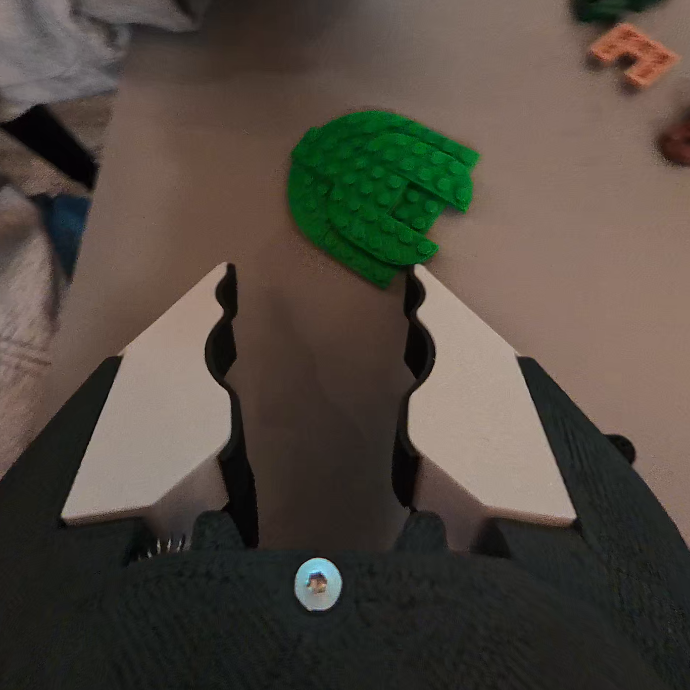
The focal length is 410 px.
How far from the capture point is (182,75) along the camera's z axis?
18.2cm

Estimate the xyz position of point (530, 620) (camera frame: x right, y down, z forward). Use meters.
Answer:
(0.021, 0.031, 0.052)

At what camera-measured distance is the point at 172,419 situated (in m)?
0.077

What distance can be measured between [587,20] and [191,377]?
7.85 inches

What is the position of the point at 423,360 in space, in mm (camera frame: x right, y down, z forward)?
(19, 3, 101)

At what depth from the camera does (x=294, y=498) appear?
6.05 inches

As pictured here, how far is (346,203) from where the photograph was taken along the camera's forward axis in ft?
0.510

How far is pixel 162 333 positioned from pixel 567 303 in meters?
0.132

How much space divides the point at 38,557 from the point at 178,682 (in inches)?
1.11

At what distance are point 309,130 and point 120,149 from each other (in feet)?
0.316

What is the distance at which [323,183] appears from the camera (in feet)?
0.521

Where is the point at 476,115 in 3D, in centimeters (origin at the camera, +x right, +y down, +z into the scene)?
(5.3, -9.4, 15.8)

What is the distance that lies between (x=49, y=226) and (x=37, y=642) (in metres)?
0.388

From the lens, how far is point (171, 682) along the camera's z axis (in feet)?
0.150

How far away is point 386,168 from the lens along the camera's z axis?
15.4cm

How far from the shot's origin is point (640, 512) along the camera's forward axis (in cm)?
6.7

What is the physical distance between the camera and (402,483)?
0.266 ft

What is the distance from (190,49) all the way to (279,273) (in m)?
0.128
